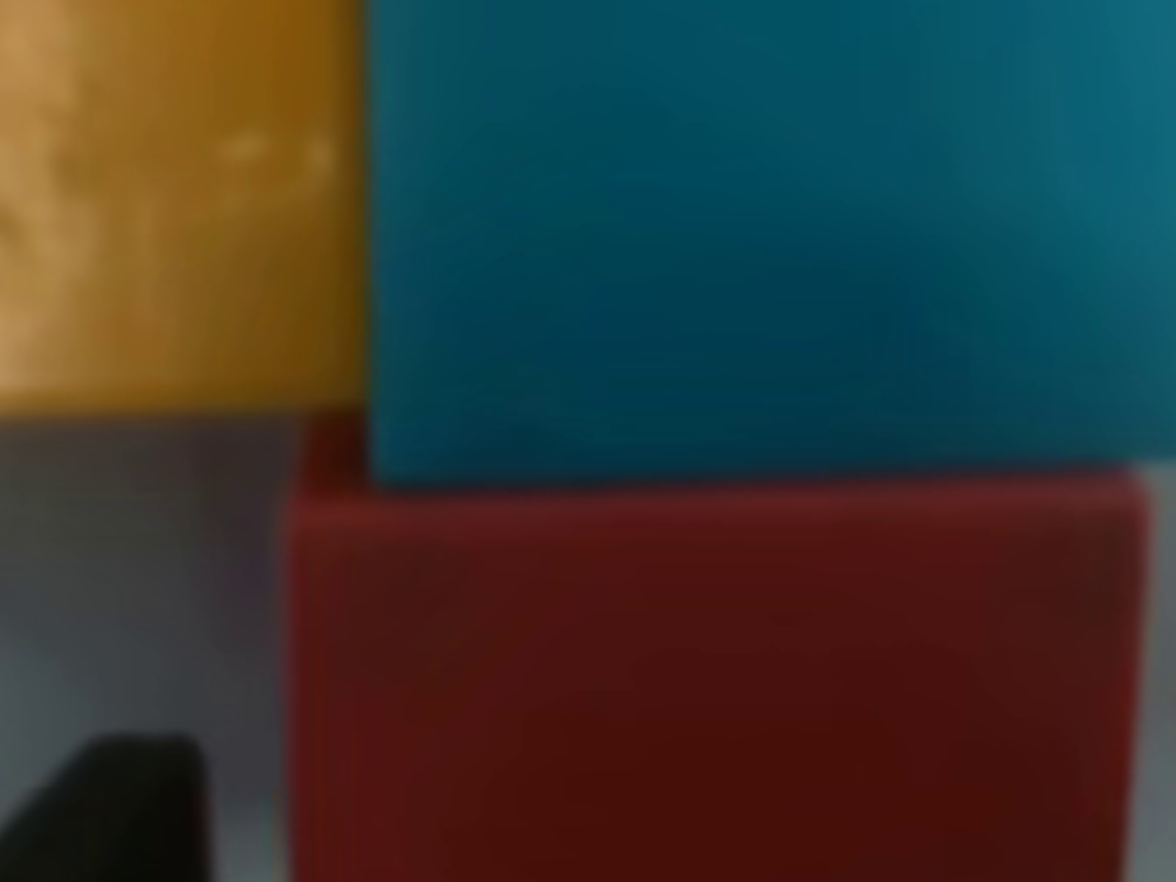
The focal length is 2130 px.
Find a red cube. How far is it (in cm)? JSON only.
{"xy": [705, 789], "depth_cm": 10.2}
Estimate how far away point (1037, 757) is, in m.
0.10
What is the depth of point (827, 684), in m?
0.10
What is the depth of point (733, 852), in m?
0.10
